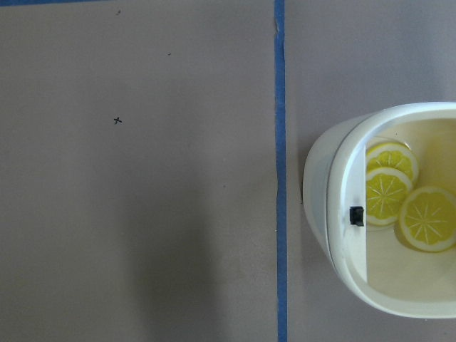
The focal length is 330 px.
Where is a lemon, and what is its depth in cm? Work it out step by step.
Position in the image: (428, 210)
Edges: (427, 186), (427, 251)
Size in pixels = 251 − 186 = 65 px
True size ≈ 6.0 cm
Distance from the camera = focal length × true size ÷ size in pixels = 330 × 6.0 ÷ 65 = 30.5 cm
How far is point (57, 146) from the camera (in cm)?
34.4
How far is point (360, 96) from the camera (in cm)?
32.6
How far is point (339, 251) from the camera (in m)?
0.203
